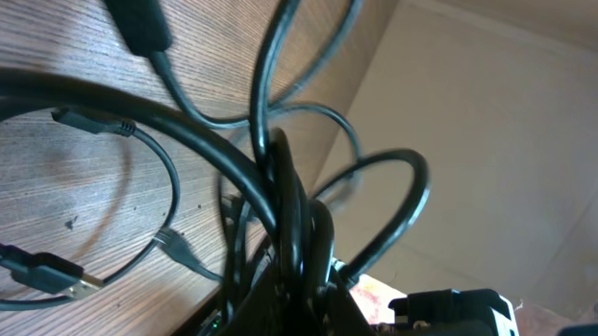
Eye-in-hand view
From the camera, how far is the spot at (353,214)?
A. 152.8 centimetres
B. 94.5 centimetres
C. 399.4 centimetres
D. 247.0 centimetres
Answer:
B
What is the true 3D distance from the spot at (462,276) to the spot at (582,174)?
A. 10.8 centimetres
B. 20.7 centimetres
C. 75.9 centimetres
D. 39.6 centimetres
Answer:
D
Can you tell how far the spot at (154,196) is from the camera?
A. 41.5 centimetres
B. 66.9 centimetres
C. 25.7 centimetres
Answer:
C
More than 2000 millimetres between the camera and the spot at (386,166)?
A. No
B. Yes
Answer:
A
